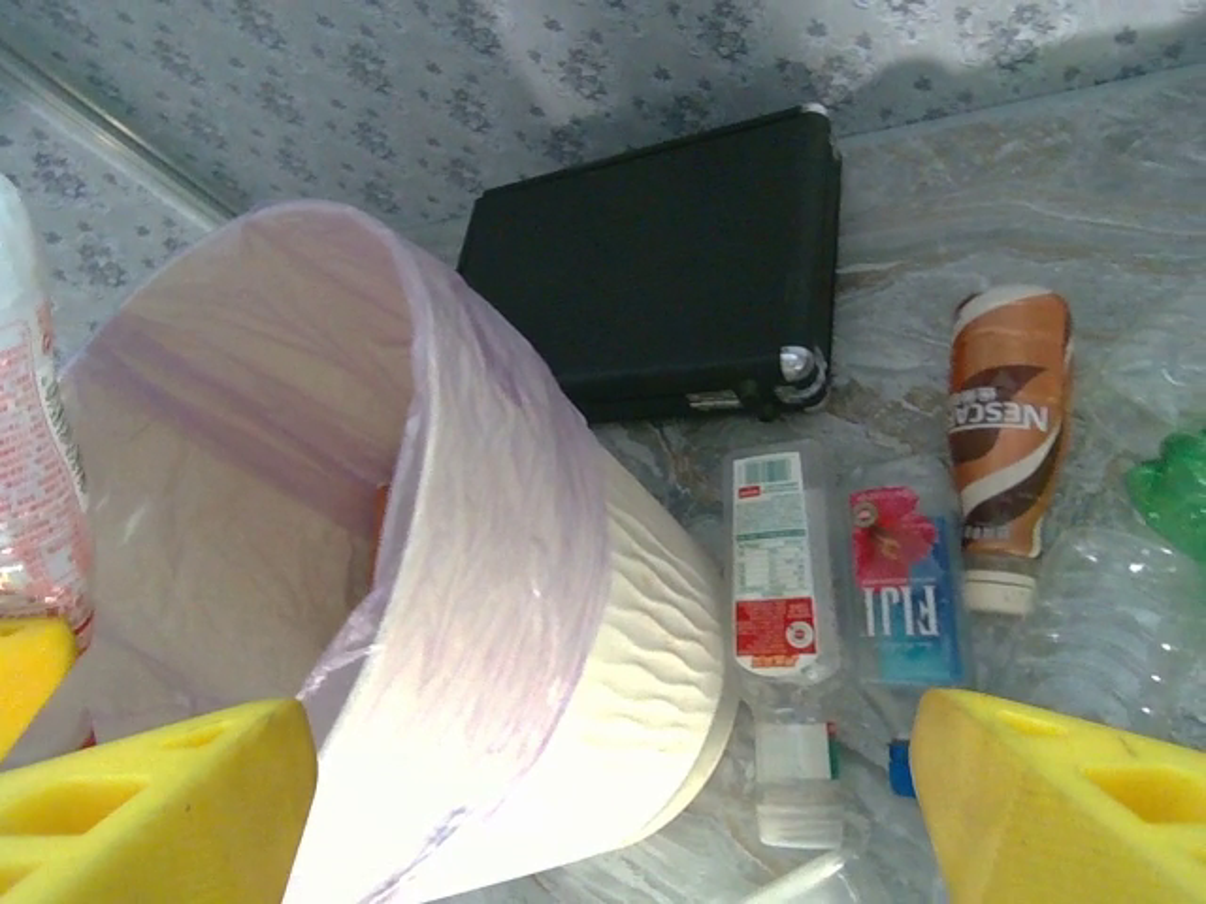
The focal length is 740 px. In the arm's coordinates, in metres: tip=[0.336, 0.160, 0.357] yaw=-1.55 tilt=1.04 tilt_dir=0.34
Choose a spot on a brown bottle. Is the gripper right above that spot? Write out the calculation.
Brown bottle: at (1010, 356)
Going straight down, the gripper lands at: (948, 821)
Offset right in the image ≈ 0.085 m
Offset up in the image ≈ 0.205 m
Image right, in the arm's axes = (cos(yaw), sin(yaw)) = (cos(-1.55), sin(-1.55)) = (0.021, -1.000)
Image up, in the arm's axes = (-sin(yaw), cos(yaw)) = (1.000, 0.021)
Move = offset right × image right + offset up × image up = 0.085 × (0.021, -1.000) + 0.205 × (1.000, 0.021) = (0.207, -0.081) m
New position = tip + move = (0.336, 0.160) + (0.207, -0.081) = (0.543, 0.079) m
Distance to move = √(0.207² + (-0.081)²) = 0.222 m
Lined up (within 0.02 m)? 0.222 ≥ 0.02, so no
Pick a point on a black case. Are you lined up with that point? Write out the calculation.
Black case: at (664, 272)
Going straight down, the gripper lands at: (948, 821)
Offset right in the image ≈ -0.092 m
Offset up in the image ≈ 0.331 m
Image right, in the arm's axes = (cos(yaw), sin(yaw)) = (cos(-1.55), sin(-1.55)) = (0.021, -1.000)
Image up, in the arm's axes = (-sin(yaw), cos(yaw)) = (1.000, 0.021)
Move = offset right × image right + offset up × image up = -0.092 × (0.021, -1.000) + 0.331 × (1.000, 0.021) = (0.329, 0.099) m
New position = tip + move = (0.336, 0.160) + (0.329, 0.099) = (0.665, 0.259) m
Distance to move = √(0.329² + 0.099²) = 0.344 m
Lined up (within 0.02 m)? 0.344 ≥ 0.02, so no
